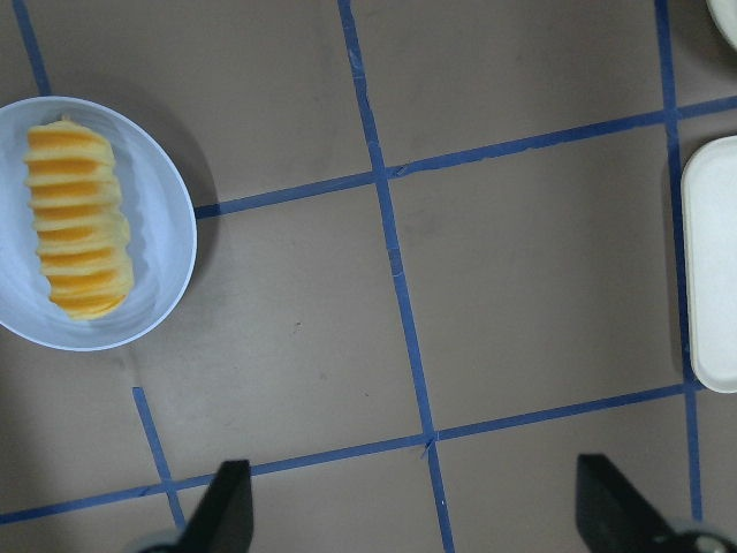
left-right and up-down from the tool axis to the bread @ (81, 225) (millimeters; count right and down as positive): (-228, -69)
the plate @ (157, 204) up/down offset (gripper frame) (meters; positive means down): -0.085
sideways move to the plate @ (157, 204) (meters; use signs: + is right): -0.187
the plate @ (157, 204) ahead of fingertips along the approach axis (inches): 11.3
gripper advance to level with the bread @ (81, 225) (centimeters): 24.5
